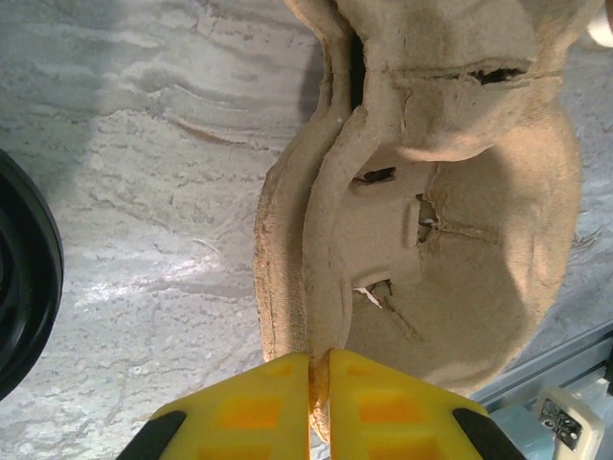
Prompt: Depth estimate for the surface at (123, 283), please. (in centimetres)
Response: 13.2 cm

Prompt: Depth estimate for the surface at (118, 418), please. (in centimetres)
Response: 14.9 cm

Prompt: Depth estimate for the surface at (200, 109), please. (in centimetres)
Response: 12.3 cm

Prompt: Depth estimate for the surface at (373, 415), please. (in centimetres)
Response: 6.9 cm

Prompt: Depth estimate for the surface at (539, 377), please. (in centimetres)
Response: 26.7 cm

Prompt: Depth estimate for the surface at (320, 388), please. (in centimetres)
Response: 8.9 cm

